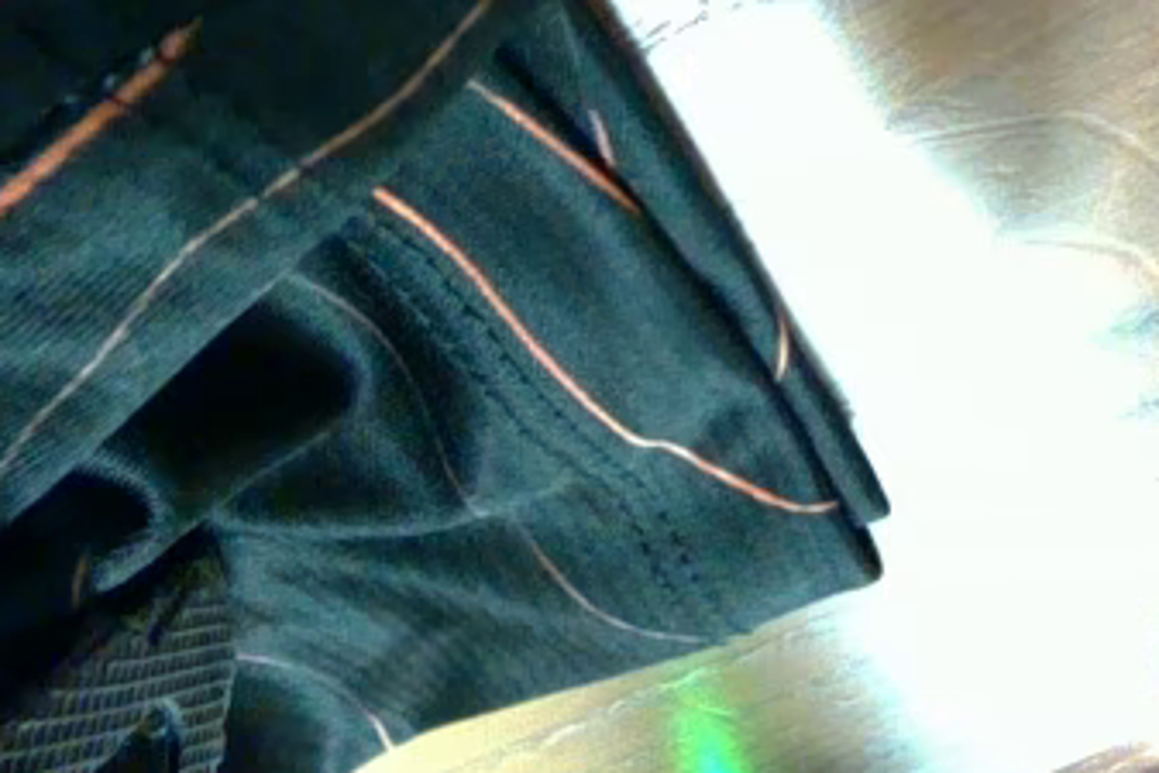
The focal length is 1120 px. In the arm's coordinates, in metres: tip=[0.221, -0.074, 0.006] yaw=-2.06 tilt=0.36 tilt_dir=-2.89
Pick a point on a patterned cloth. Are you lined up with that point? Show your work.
Patterned cloth: at (173, 245)
Where the gripper would land: (644, 474)
Offset right in the picture: about -0.031 m
Offset up in the picture: about 0.040 m
Picture right, in the arm's axes = (cos(yaw), sin(yaw)) = (cos(-2.06), sin(-2.06)) = (-0.470, -0.883)
Picture up, in the arm's axes = (-sin(yaw), cos(yaw)) = (0.883, -0.470)
Move = offset right * picture right + offset up * picture up = -0.031 * (-0.470, -0.883) + 0.040 * (0.883, -0.470) = (0.050, 0.009) m
Target = tip + move = (0.221, -0.074) + (0.050, 0.009) = (0.271, -0.065) m
Distance to move = sqrt(0.050^2 + 0.009^2) = 0.051 m
Lined up (within 0.02 m)? 0.051 >= 0.02, so no
